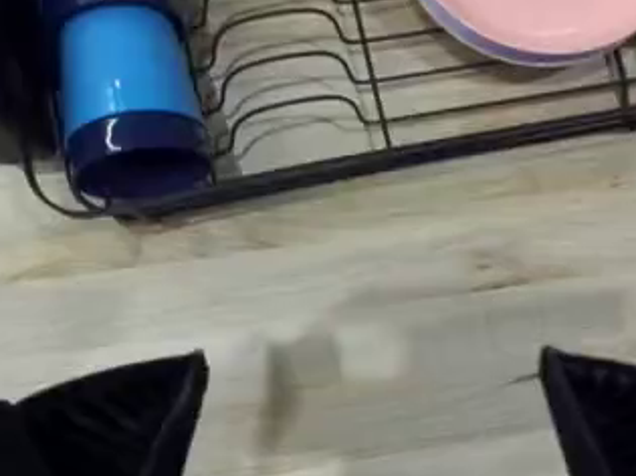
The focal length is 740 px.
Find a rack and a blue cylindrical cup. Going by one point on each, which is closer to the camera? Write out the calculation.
Rack: pixel (344, 89), depth: about 47.3 cm
Blue cylindrical cup: pixel (128, 97), depth: about 36.9 cm
Compare the depths: 36.9 < 47.3
Closer: blue cylindrical cup
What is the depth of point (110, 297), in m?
0.449
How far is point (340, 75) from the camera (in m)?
0.474
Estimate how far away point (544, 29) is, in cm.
43.2
